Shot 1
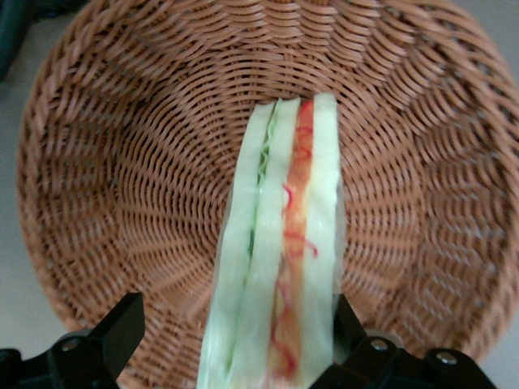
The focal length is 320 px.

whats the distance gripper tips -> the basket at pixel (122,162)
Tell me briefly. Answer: About 0.131 meters.
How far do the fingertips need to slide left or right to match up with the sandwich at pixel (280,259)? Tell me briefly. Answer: About 0.020 meters to the right.
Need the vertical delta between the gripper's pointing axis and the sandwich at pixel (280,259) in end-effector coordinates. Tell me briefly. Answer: Offset is 0.028 meters up.
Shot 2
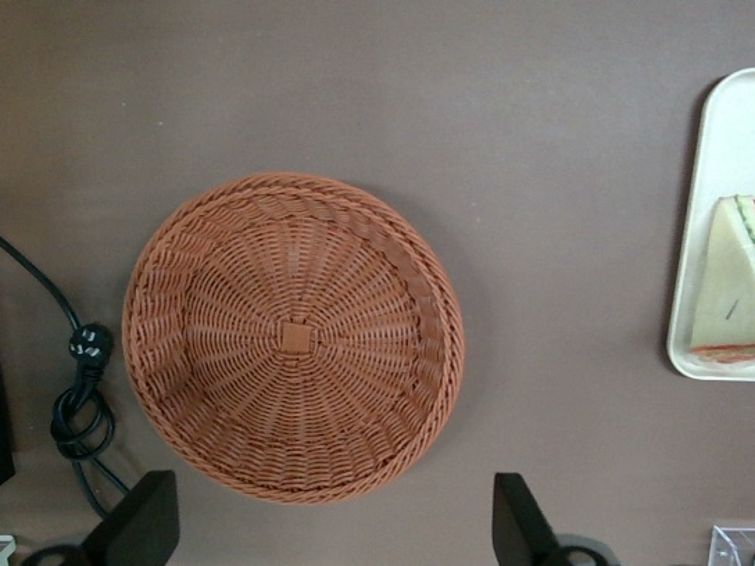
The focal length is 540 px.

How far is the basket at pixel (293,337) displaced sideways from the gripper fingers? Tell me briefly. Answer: My estimate is 0.065 meters to the left.
